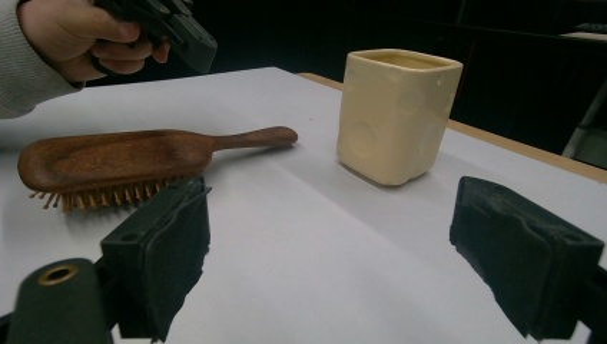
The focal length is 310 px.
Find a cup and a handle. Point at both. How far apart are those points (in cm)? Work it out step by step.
Cup: at (401, 82), depth ≈ 23.9 cm
Handle: at (272, 136), depth ≈ 33.0 cm
Offset across the image ≈ 11.2 cm
Depth offset = 33.0 - 23.9 = 9.1 cm
Total distance = √(offset across the image² + depth offset²) = √(11.2² + 9.1²) = 14.4 cm
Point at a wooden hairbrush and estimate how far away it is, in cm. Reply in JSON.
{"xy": [103, 169], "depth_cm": 22.6}
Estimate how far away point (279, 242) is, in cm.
22.4
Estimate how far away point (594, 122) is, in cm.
126.4
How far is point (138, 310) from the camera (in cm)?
6.5
